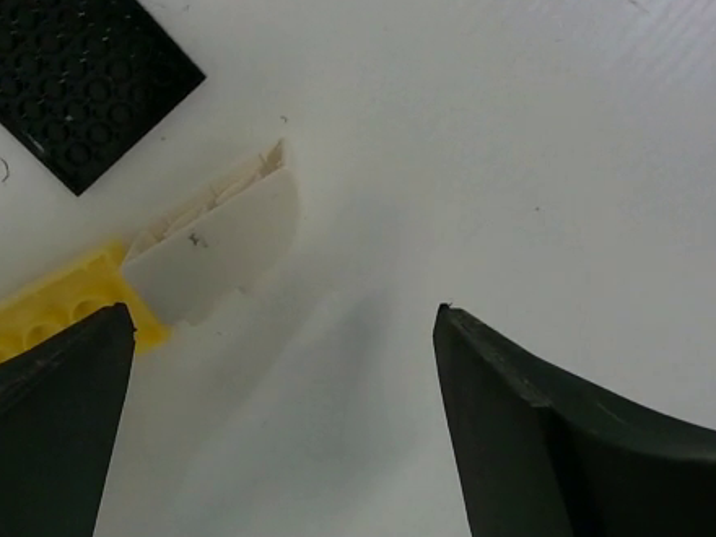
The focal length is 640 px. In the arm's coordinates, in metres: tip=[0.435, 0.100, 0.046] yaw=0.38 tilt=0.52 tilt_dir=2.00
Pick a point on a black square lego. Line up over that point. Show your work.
Black square lego: pixel (64, 57)
Where the gripper would land: (290, 265)
Offset right in the image ~ -0.056 m
Offset up in the image ~ 0.058 m
Image right, in the arm's axes = (cos(yaw), sin(yaw)) = (cos(0.38), sin(0.38)) = (0.929, 0.371)
Image up, in the arm's axes = (-sin(yaw), cos(yaw)) = (-0.371, 0.929)
Move = offset right * image right + offset up * image up = -0.056 * (0.929, 0.371) + 0.058 * (-0.371, 0.929) = (-0.074, 0.033) m
Goal = tip + move = (0.435, 0.100) + (-0.074, 0.033) = (0.361, 0.133) m
Length of the move = sqrt((-0.074)**2 + 0.033**2) = 0.081 m
Lined up before moving (within 0.02 m)? 0.081 >= 0.02, so no
